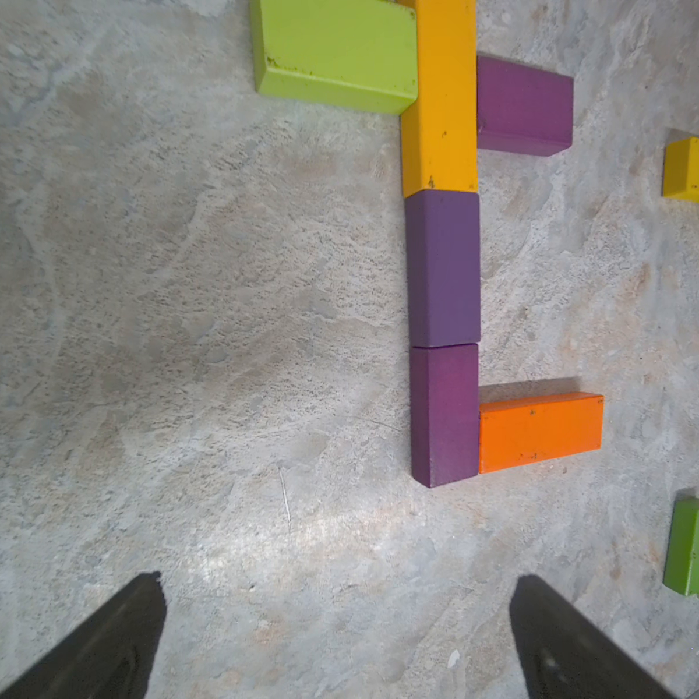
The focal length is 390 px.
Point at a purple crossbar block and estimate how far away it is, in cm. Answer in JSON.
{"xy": [444, 214], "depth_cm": 15.9}
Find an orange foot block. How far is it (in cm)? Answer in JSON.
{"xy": [533, 430], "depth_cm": 19.2}
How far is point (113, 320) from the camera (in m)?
0.128
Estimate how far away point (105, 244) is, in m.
0.125
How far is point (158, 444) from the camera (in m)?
0.137
